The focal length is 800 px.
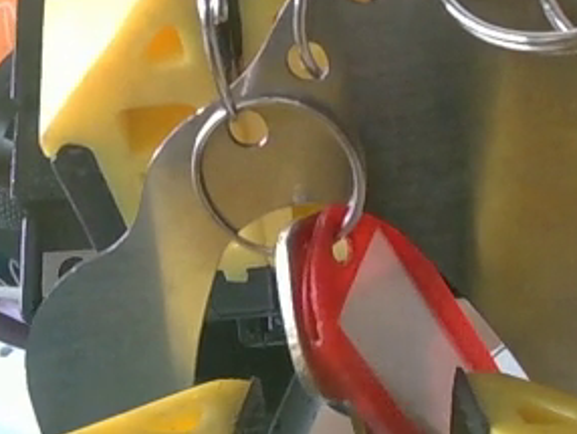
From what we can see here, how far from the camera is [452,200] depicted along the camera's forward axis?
3.97 inches

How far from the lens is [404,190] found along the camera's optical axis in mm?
99

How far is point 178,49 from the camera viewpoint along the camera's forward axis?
0.086 m

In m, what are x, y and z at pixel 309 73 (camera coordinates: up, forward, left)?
(0.016, 0.088, -0.002)

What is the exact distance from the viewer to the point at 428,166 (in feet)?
0.321

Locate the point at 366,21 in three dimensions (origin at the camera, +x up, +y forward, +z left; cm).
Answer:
(2.2, 8.8, -0.9)

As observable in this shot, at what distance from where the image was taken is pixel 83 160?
10.1cm

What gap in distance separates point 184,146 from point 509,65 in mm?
40

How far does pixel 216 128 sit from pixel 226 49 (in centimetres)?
1.2

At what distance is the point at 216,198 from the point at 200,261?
1.2 centimetres

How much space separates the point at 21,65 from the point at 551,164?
0.108 m

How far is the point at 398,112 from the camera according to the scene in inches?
3.68

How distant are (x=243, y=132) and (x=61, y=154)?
24 millimetres

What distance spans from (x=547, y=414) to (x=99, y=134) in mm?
59

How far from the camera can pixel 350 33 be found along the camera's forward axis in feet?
0.288

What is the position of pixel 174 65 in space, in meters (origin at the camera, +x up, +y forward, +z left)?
(0.017, 0.088, 0.013)

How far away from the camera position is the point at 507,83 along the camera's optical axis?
0.093 meters

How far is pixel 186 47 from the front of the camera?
85mm
